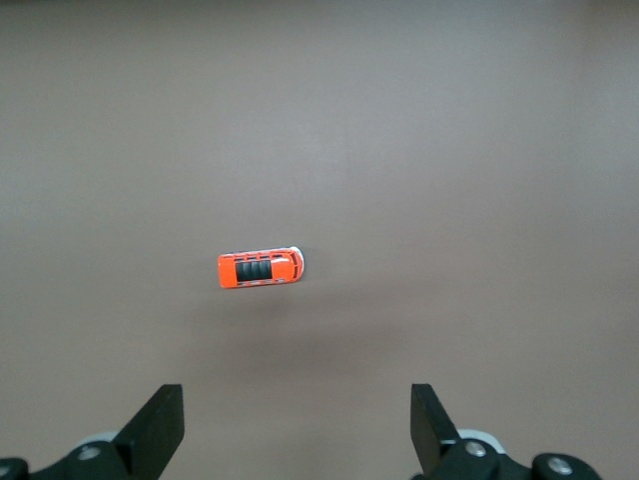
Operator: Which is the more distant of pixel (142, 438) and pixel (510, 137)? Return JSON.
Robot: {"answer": "pixel (510, 137)"}
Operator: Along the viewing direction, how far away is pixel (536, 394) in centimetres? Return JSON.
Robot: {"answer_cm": 62.3}
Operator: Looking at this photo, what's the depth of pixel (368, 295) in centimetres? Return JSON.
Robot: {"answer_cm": 60.5}
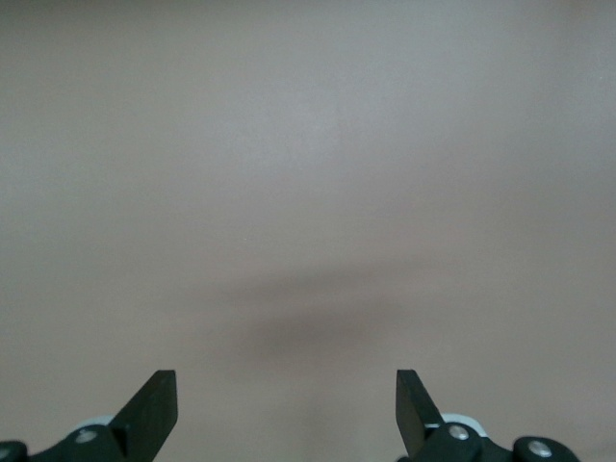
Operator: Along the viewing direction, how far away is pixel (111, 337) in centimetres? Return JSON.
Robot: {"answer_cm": 63.0}
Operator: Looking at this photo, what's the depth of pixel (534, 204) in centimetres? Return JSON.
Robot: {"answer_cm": 59.5}
